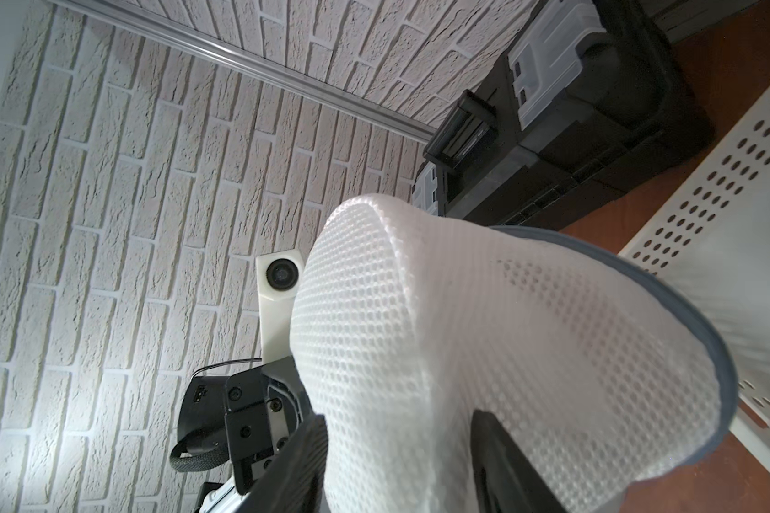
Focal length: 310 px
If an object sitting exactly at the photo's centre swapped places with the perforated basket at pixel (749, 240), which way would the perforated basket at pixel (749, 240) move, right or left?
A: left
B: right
A: left
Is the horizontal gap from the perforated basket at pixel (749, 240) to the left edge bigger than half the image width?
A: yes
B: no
A: yes
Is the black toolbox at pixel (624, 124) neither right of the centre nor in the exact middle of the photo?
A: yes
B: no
B: no
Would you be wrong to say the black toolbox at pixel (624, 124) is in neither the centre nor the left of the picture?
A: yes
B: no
B: no
